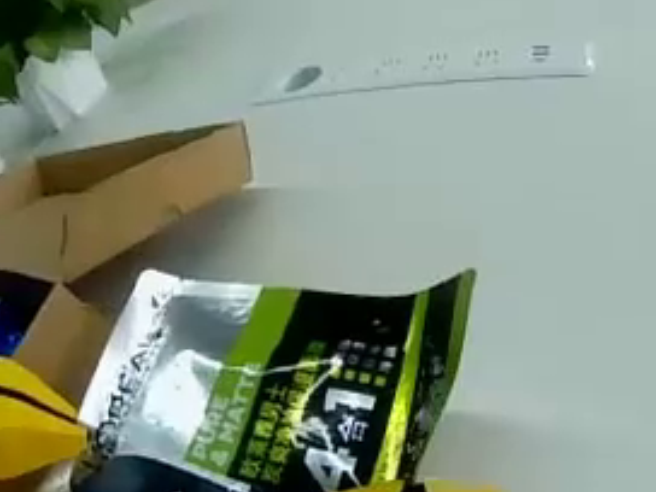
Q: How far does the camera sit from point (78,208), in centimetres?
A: 21.4cm.
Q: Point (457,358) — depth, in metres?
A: 0.136m.
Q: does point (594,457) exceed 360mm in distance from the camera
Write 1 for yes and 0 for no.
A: 0
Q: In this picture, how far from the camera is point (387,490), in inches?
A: About 4.0in from the camera.
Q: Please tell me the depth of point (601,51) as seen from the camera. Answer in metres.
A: Depth: 0.318m.
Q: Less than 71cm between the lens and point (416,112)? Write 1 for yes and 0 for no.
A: 1
